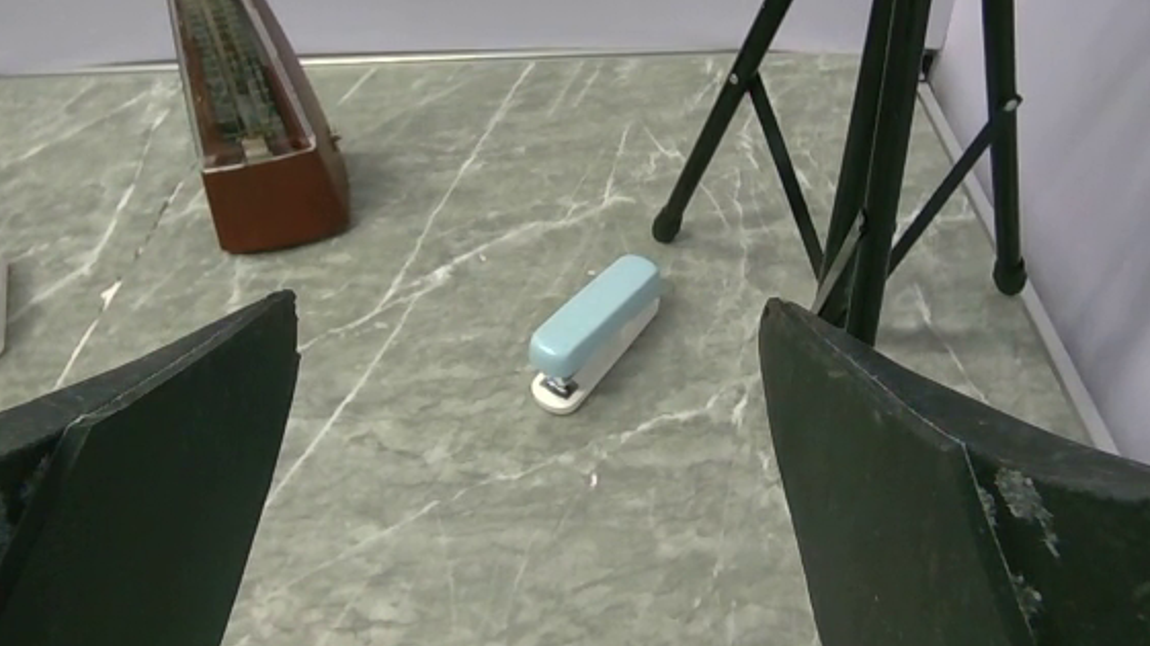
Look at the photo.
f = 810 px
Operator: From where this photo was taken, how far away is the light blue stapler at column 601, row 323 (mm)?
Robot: About 450 mm.
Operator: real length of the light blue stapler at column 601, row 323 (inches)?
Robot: About 4.1 in.
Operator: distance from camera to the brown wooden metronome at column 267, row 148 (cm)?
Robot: About 55.1 cm.
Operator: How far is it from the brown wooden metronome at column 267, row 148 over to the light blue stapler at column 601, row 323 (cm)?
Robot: About 26.6 cm.
